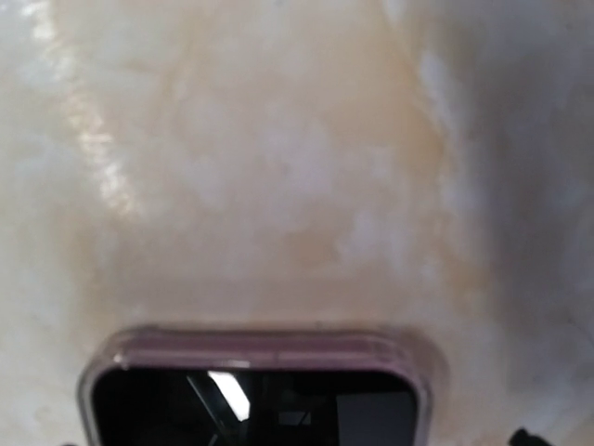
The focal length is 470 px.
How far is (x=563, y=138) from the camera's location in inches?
3.45

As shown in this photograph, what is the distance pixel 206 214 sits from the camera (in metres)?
0.091

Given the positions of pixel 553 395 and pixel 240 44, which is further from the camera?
pixel 553 395

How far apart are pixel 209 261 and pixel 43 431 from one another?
6.6cm

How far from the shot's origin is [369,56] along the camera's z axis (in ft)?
0.272

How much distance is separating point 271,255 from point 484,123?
0.049 metres

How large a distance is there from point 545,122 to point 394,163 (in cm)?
3.2

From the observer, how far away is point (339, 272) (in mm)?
95

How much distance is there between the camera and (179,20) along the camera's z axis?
0.263ft

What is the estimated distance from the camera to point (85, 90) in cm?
8.3

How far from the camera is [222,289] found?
0.096 meters

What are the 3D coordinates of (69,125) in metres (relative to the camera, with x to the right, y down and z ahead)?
(-0.043, -0.019, 0.085)

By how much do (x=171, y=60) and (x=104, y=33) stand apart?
0.014 m

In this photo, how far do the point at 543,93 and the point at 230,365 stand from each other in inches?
3.23

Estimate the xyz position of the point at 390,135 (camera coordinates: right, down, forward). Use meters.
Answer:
(0.018, -0.017, 0.087)

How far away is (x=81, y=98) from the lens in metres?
0.084

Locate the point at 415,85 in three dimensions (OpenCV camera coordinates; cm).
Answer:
(2.3, -2.6, 8.4)

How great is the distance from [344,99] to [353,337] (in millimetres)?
48

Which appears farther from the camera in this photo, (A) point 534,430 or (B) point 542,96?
(A) point 534,430

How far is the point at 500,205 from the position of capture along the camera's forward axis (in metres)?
0.092
